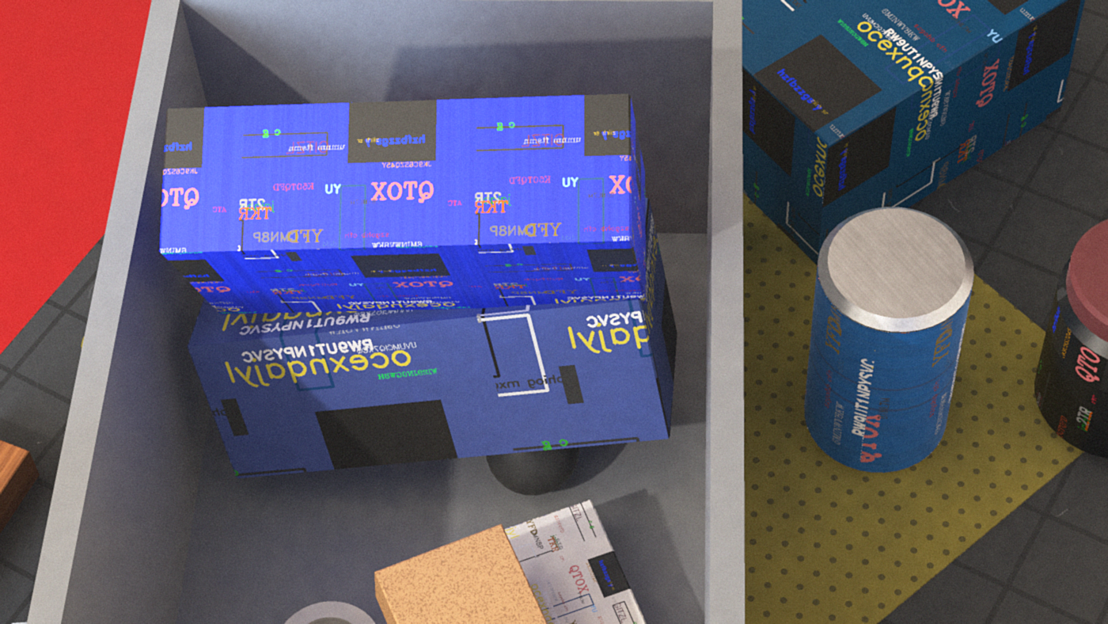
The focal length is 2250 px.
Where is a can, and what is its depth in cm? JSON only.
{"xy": [886, 338], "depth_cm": 94.2}
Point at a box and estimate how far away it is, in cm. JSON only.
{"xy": [438, 379], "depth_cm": 96.5}
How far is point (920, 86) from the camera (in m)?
1.05
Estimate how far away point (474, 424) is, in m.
0.98
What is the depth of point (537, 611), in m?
0.92
